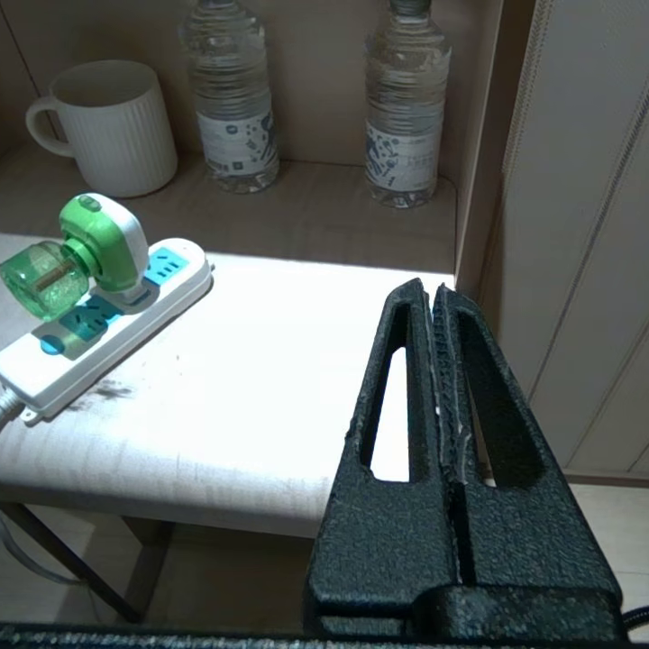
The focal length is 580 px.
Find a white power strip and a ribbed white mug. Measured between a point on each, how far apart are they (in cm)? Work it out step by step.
White power strip: at (67, 352), depth ≈ 42.9 cm
Ribbed white mug: at (86, 91), depth ≈ 57.8 cm
Difference across the image ≈ 26.2 cm
Depth difference = 57.8 − 42.9 = 14.9 cm
Total distance = √(difference across the image² + depth difference²) = √(26.2² + 14.9²) = 30.1 cm
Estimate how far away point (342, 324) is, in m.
0.484
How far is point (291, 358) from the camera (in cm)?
46.1
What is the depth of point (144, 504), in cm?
41.3
